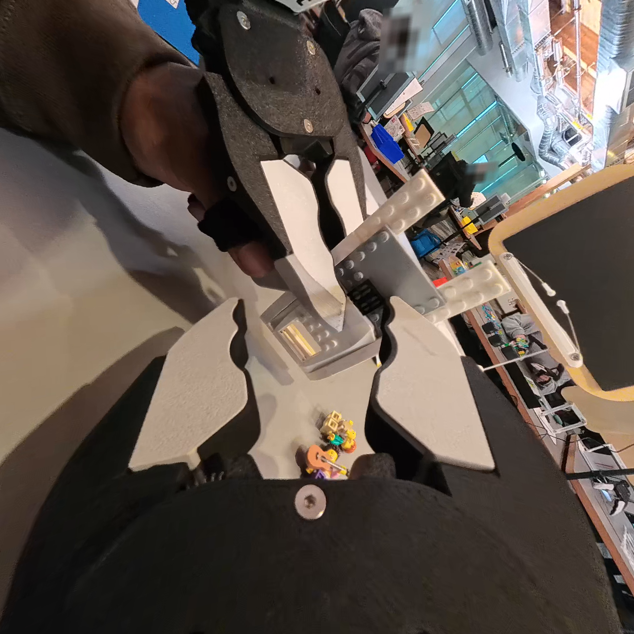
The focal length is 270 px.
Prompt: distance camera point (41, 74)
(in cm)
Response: It's 13.5cm away.

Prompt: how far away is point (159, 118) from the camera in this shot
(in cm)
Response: Approximately 13.3cm.

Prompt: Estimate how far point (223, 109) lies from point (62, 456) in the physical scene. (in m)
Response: Looks like 0.163m.

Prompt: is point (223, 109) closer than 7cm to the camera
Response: No

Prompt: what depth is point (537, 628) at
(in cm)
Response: Estimated at 3.7cm.

